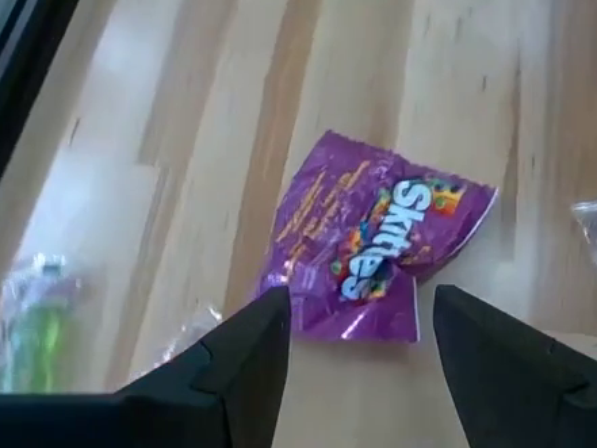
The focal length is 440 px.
Q1. Point [465, 27] nearer to the lens than the purple packet located at [371, 238]? Return a boolean.
A1. False

Q2. Estimate how far from the lens point [167, 210] is. Use a full sentence.
A2. From where the picture was taken, point [167, 210] is about 19.0 centimeters away.

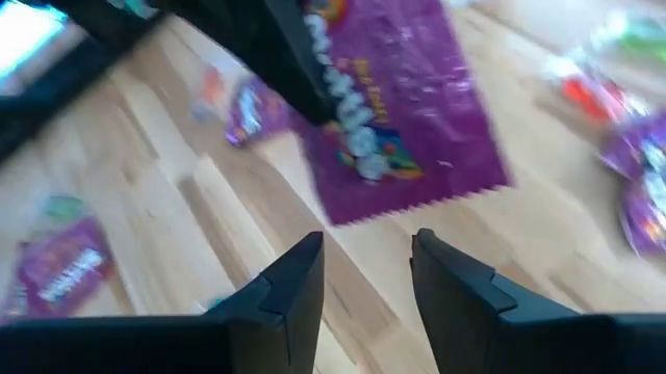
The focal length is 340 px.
Q3. The packet located at [401, 104] nearer to the lens than point [125, 55]? Return a boolean.
A3. True

Q4. Estimate how far from the lens point [327, 249] is. Use a full sentence.
A4. From where the picture was taken, point [327, 249] is about 26.2 centimeters away.

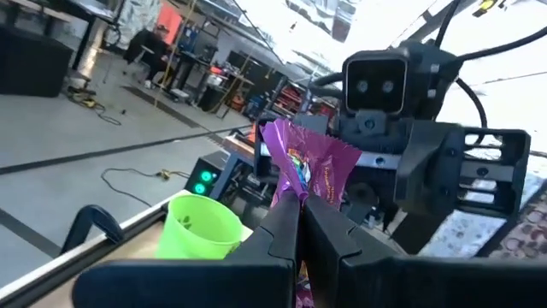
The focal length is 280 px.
Q5. The magenta packet located at [333, 162] nearer to the lens than point [234, 44]? Return a boolean.
A5. True

Q6. Estimate how far from the lens point [532, 23] is. Use a full sentence.
A6. From where the picture was taken, point [532, 23] is about 264.6 centimeters away.

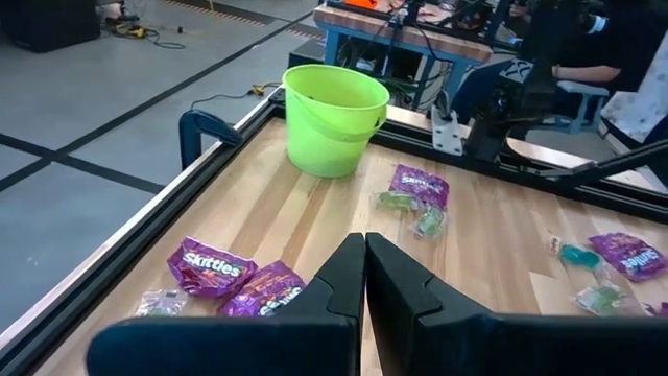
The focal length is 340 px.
Q7. The worktop located at [501, 235] nearer to the lens than point [101, 80]? Return a boolean.
A7. True

Q8. Estimate how far from the lens point [67, 183] is. Use a full sentence.
A8. From where the picture was taken, point [67, 183] is about 156.6 centimeters away.

